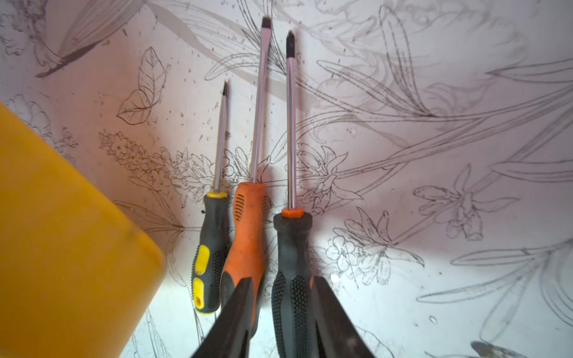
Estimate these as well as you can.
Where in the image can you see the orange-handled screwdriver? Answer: 247,235
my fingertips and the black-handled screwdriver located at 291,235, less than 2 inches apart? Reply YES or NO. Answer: YES.
